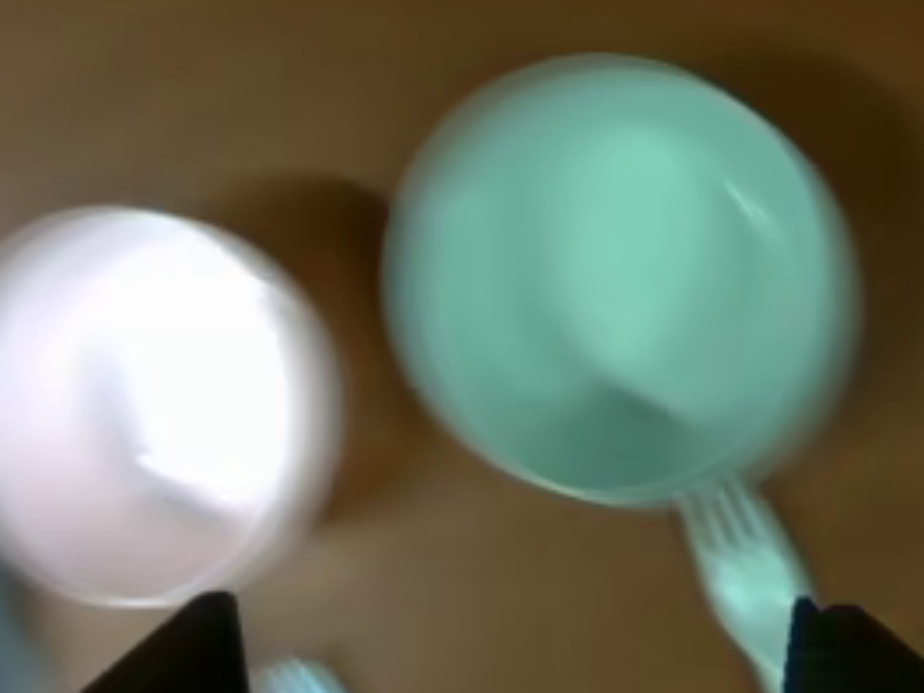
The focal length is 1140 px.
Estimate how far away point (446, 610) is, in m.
0.37
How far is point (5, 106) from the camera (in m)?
0.41
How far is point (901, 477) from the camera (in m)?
0.35
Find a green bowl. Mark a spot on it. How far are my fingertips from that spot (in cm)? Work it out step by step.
Where the fingertips would meet: at (544, 647), depth ≈ 9.5 cm
Green bowl: at (621, 299), depth ≈ 36.4 cm
Ahead = object depth - fingertip depth = 36.4 - 9.5 = 26.9 cm
Right of the fingertips ≈ 2.4 cm
Down from the fingertips ≈ -1.3 cm
Total distance = sqrt(ahead^2 + right^2 + down^2) = sqrt(26.9^2 + 2.4^2 + (-1.3)^2) = 27.0 cm
